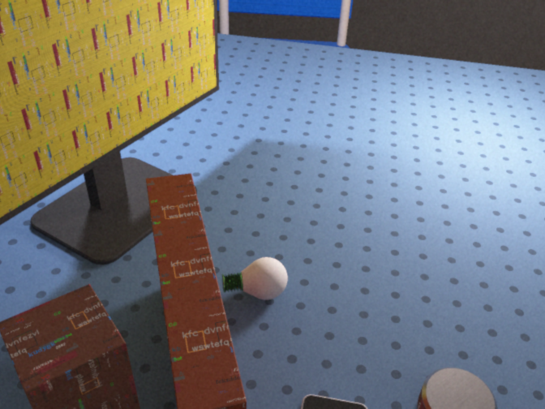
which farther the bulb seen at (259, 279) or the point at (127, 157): point at (127, 157)
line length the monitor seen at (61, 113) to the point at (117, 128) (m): 0.107
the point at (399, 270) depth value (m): 0.817
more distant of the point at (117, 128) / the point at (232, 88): point at (232, 88)
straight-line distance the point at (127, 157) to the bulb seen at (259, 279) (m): 0.398
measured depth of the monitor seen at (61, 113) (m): 0.730
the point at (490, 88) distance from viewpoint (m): 1.278
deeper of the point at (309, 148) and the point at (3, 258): point at (309, 148)
